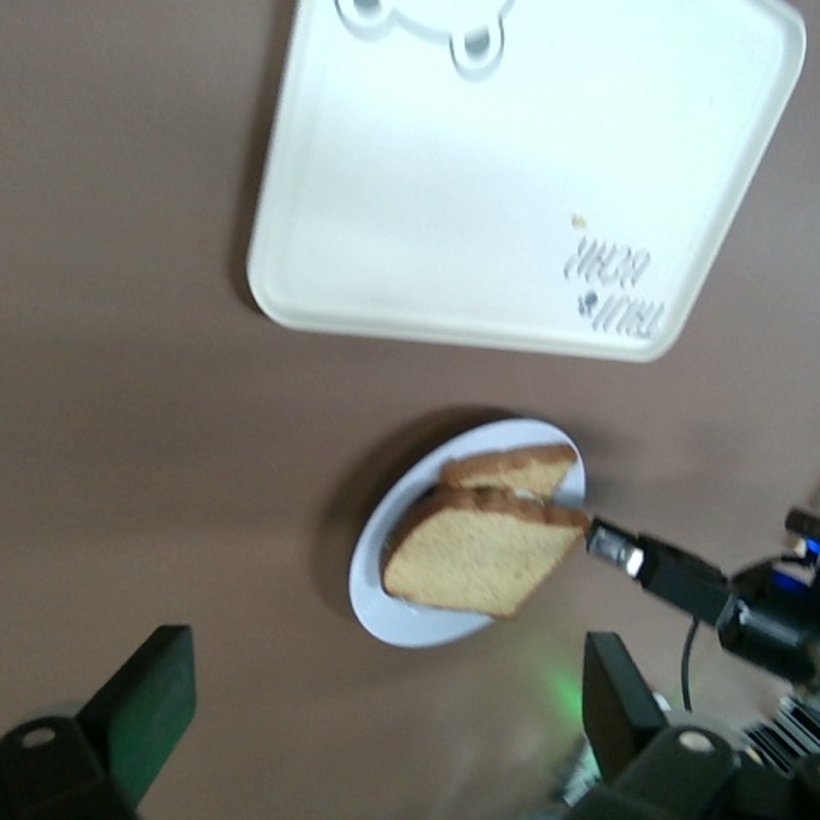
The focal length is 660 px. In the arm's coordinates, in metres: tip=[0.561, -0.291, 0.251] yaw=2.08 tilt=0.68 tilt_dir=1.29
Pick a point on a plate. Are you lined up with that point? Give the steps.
Plate: pixel (398, 622)
Going straight down, the gripper lands at: (175, 321)
Gap right in the picture ~ 0.114 m
Gap up in the picture ~ -0.286 m
Picture right, in the arm's axes = (cos(yaw), sin(yaw)) = (cos(2.08), sin(2.08)) = (-0.487, 0.873)
Picture up, in the arm's axes = (-sin(yaw), cos(yaw)) = (-0.873, -0.487)
Move = gap right * picture right + gap up * picture up = 0.114 * (-0.487, 0.873) + (-0.286) * (-0.873, -0.487) = (0.194, 0.239) m
Goal = tip + move = (0.561, -0.291) + (0.194, 0.239) = (0.755, -0.052) m
Length of the move = sqrt(0.194**2 + 0.239**2) = 0.308 m
Lined up (within 0.02 m)? 0.308 >= 0.02, so no
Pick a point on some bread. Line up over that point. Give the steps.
Bread: pixel (470, 550)
Going straight down, the gripper lands at: (175, 321)
Gap right in the picture ~ 0.156 m
Gap up in the picture ~ -0.195 m
Picture right, in the arm's axes = (cos(yaw), sin(yaw)) = (cos(2.08), sin(2.08)) = (-0.487, 0.873)
Picture up, in the arm's axes = (-sin(yaw), cos(yaw)) = (-0.873, -0.487)
Move = gap right * picture right + gap up * picture up = 0.156 * (-0.487, 0.873) + (-0.195) * (-0.873, -0.487) = (0.094, 0.231) m
Goal = tip + move = (0.561, -0.291) + (0.094, 0.231) = (0.655, -0.060) m
Length of the move = sqrt(0.094**2 + 0.231**2) = 0.249 m
Lined up before moving (within 0.02 m)? 0.249 >= 0.02, so no
